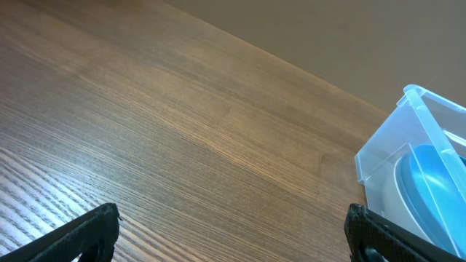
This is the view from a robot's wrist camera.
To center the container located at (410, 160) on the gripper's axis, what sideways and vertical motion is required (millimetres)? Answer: 206 to the right, 78 down
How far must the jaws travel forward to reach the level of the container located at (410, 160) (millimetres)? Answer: 160
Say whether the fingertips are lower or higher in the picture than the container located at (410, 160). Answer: lower
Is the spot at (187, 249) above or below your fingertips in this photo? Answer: below
